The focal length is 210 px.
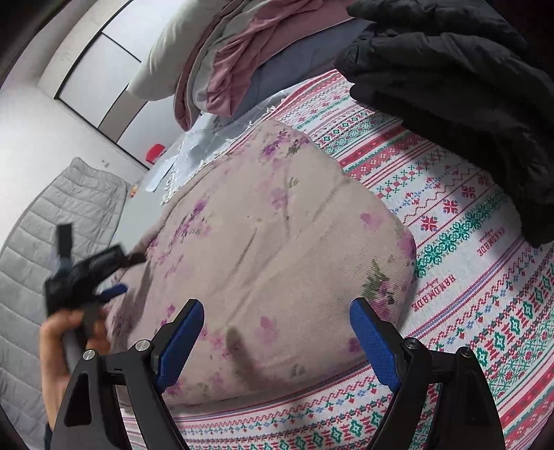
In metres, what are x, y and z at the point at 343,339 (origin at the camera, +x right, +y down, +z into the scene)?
(0.036, 0.054, 0.107)

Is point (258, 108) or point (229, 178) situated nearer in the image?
point (229, 178)

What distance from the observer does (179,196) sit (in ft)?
1.025

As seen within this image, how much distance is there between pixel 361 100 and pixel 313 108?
12.2cm

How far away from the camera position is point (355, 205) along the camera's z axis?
5.11 inches

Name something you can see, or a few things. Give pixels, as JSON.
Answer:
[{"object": "black padded jacket", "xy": [467, 97]}]

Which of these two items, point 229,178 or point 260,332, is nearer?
point 260,332

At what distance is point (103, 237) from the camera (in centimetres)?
89.6

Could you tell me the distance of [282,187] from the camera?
0.171m

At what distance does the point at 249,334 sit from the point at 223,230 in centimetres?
9.5

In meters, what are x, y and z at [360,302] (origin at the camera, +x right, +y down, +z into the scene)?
(0.042, 0.030, 0.101)

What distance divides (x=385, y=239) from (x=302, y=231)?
0.178 feet

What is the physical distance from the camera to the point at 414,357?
0.060m

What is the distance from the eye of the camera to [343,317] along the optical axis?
0.360ft

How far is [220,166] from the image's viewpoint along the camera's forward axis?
0.910ft

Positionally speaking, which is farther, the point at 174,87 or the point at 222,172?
the point at 174,87

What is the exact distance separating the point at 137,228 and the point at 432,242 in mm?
855

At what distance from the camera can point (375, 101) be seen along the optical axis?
0.227 meters
